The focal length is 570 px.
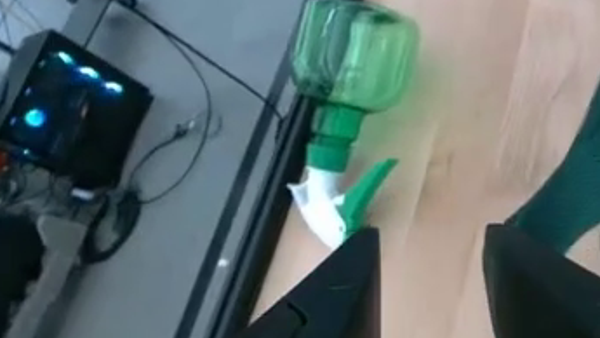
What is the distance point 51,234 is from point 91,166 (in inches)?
13.09

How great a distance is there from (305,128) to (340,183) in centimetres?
6.5

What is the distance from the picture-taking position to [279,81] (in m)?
2.005

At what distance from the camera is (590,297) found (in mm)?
70

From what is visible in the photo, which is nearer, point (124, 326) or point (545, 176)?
point (545, 176)

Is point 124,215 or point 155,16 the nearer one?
point 124,215

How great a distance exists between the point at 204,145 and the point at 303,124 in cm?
173.0

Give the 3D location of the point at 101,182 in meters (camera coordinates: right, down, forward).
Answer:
(-0.797, 0.050, 2.427)

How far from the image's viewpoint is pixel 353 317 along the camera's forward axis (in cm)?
7.0

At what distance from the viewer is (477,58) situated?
0.378 metres

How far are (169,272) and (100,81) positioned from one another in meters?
0.945

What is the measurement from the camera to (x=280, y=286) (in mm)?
412

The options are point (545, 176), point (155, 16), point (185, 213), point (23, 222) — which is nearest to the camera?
point (545, 176)

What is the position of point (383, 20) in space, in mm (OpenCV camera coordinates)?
(56, -99, 369)

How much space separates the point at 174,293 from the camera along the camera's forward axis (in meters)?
1.881

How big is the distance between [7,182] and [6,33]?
1097mm

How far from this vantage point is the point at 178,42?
8.370 feet

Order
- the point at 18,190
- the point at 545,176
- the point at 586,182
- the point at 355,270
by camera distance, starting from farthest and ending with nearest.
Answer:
the point at 18,190
the point at 545,176
the point at 586,182
the point at 355,270

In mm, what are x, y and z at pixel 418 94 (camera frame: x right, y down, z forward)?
(86, -54, 401)

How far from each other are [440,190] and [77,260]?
7.048ft

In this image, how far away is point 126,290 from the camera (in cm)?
206.5

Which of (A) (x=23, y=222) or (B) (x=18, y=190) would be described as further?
(B) (x=18, y=190)

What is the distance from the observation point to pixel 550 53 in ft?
1.118
